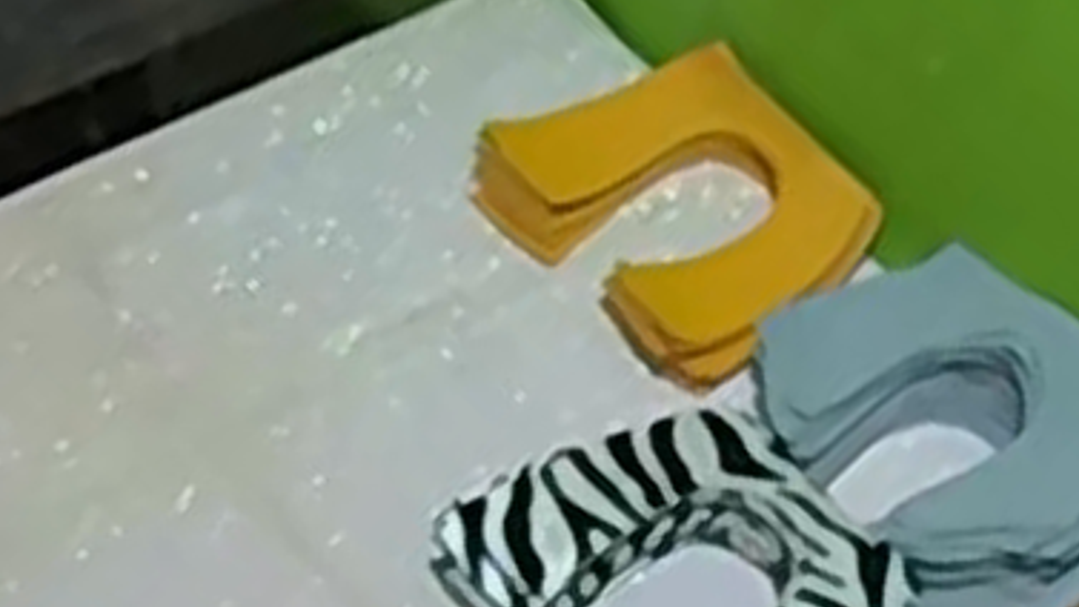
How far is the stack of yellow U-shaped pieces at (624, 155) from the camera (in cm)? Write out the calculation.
Endpoints: (485, 123), (735, 374)
Actual size ≈ 15.3 cm
Size in pixels = √((735 − 485)² + (374 − 123)²) = 354 px
Focal length ≈ 2060 px
Distance = focal length × actual size ÷ size in pixels = 2060 × 15.3 ÷ 354 = 89.0 cm
